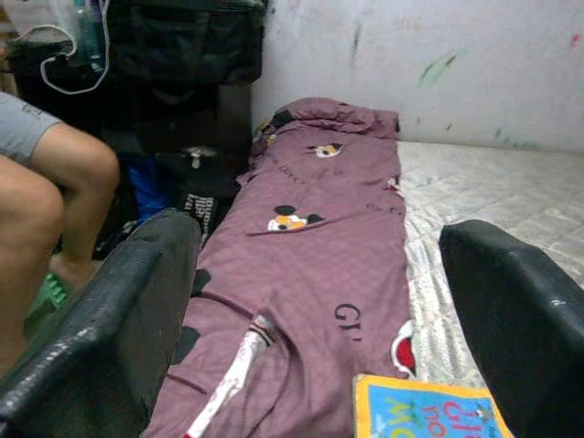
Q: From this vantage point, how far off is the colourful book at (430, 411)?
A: 44.9 cm
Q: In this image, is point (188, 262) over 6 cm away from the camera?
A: yes
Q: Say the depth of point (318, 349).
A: 45.6 cm
